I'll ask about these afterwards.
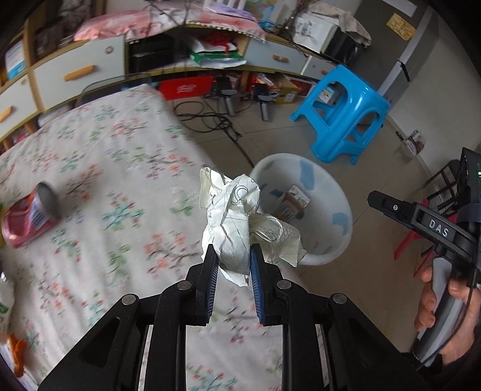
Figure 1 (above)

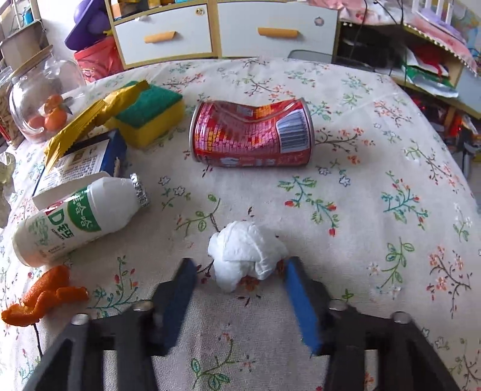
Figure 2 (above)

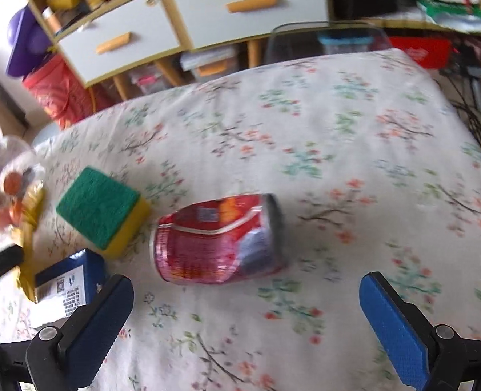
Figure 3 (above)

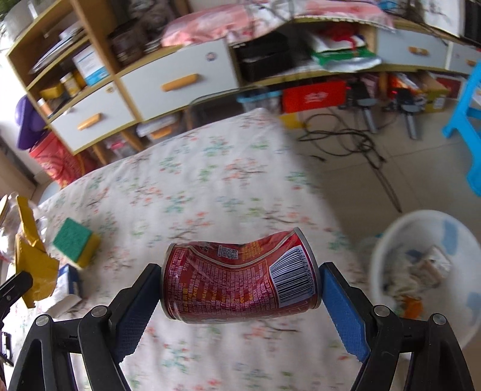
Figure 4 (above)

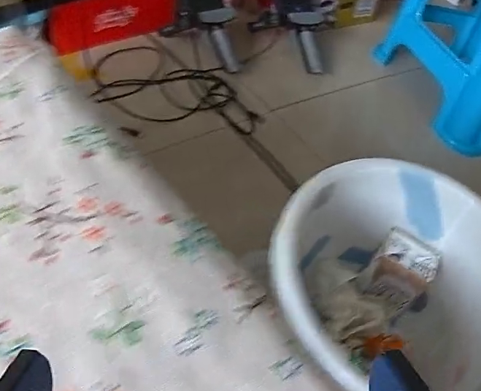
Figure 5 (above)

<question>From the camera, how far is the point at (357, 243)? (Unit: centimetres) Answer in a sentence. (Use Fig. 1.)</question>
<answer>The point at (357, 243) sits about 66.8 cm away.</answer>
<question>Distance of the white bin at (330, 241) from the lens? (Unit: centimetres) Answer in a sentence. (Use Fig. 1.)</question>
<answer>It's roughly 28.3 cm from the lens.</answer>
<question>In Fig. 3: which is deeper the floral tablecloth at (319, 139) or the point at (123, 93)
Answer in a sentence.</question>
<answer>It would be the point at (123, 93).</answer>
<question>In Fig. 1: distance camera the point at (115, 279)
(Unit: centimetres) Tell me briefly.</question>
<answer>About 14.4 cm from the camera.</answer>
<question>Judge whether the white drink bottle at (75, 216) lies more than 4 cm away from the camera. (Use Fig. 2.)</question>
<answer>yes</answer>
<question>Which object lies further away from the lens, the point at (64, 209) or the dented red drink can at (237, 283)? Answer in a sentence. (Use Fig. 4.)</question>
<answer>The more distant is the point at (64, 209).</answer>
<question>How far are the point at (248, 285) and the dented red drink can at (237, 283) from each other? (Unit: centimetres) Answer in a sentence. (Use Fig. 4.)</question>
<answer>I'd say 0.6 cm.</answer>
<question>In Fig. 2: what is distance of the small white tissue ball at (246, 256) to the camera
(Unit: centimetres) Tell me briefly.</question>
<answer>Close to 9.9 cm.</answer>
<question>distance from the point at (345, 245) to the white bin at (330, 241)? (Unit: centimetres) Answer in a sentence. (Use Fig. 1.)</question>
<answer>It's about 4.5 cm.</answer>
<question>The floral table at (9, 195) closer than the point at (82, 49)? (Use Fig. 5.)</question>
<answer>yes</answer>
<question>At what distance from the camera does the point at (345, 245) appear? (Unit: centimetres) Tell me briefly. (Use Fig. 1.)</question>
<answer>23.8 cm, roughly.</answer>
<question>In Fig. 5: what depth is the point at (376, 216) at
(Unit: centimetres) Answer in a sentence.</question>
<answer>The camera is 34.6 cm from the point at (376, 216).</answer>
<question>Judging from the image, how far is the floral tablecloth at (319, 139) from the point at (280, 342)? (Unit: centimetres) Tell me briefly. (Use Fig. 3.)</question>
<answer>Around 16.4 cm.</answer>
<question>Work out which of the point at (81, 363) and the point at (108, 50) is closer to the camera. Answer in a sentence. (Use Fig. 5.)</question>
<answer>It's the point at (81, 363).</answer>
